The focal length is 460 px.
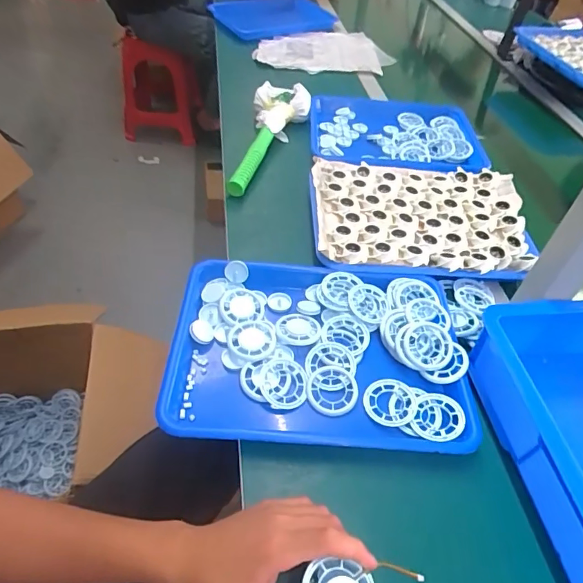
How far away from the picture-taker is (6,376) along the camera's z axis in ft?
3.365

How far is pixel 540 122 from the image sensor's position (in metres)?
1.240

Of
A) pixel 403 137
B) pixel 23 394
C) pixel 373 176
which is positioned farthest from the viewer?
pixel 23 394

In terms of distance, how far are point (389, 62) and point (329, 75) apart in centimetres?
16.1

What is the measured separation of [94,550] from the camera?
1.294 feet

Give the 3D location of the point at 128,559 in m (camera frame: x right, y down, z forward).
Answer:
(-0.137, 0.226, 0.386)

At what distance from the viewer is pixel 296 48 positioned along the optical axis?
50.31 inches

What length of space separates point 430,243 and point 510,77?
90.3cm

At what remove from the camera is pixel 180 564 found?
37.3 cm

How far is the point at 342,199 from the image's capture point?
0.725 m

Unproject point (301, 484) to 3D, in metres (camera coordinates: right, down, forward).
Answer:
(0.010, 0.191, 0.453)

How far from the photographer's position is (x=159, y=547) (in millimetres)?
386

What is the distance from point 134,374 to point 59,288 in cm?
99.9

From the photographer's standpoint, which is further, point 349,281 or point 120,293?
point 120,293

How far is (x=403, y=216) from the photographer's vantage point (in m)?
0.709

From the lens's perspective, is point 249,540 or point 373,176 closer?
point 249,540

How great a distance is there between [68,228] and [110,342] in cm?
113.4

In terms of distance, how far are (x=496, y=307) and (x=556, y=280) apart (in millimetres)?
74

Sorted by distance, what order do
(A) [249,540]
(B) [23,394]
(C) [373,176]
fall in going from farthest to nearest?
(B) [23,394] → (C) [373,176] → (A) [249,540]

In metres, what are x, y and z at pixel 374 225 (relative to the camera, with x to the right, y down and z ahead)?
(0.124, -0.099, 0.688)

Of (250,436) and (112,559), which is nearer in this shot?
(112,559)

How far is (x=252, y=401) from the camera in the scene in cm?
51.0

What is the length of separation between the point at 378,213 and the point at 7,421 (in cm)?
100.8
